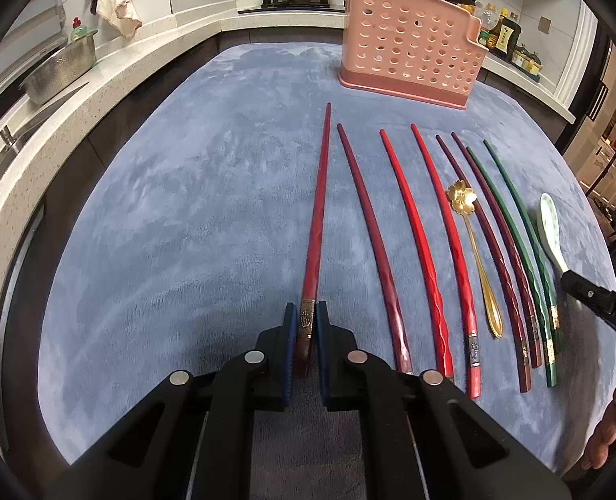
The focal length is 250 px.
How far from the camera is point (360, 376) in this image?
0.224ft

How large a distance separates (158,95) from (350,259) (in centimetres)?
43.3

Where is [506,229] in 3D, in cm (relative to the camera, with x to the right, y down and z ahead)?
(16.3, -1.6, 15.3)

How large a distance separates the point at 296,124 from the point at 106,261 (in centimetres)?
19.7

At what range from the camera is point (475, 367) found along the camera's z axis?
0.349 ft

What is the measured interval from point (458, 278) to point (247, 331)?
130mm

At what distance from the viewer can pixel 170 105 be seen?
0.234 metres

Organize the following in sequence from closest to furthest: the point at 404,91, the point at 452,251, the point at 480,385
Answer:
the point at 480,385, the point at 452,251, the point at 404,91

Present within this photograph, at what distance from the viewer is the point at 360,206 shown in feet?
0.525

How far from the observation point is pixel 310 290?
5.14 inches

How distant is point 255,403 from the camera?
0.061 metres

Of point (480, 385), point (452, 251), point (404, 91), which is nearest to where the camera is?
point (480, 385)

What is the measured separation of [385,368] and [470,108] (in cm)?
38.0

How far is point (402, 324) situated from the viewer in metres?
0.121

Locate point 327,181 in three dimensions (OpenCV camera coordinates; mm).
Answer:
(14, -48, 169)

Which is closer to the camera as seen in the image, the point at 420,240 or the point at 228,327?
the point at 228,327

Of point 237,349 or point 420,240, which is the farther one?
point 420,240

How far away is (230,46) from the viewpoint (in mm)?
484

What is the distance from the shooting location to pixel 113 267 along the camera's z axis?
13.3cm

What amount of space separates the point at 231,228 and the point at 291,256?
1.68 inches

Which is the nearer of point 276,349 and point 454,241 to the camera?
point 276,349

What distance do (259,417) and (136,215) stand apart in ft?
0.530

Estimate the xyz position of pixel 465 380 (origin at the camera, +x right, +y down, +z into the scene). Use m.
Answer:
(0.091, 0.075, 0.106)
